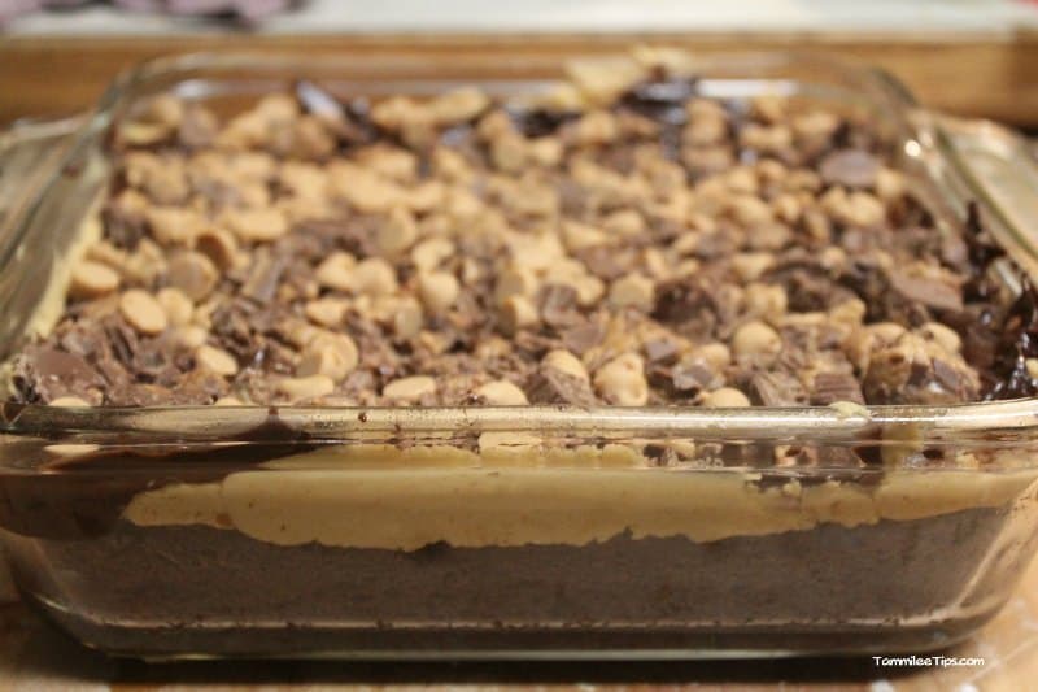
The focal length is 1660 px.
<question>How long is the brownie layer at column 517, row 587 at its longest point? Measure in cm.</question>
<answer>17 centimeters</answer>
<question>Guess how far the chocolate chunk at column 53, row 375 is from the lens. Measure in cm.</question>
<answer>31 centimeters</answer>
<question>What's nearer the camera in this picture, the brownie layer at column 517, row 587 or the peanut butter chip at column 257, row 223?</question>
<answer>The brownie layer</answer>
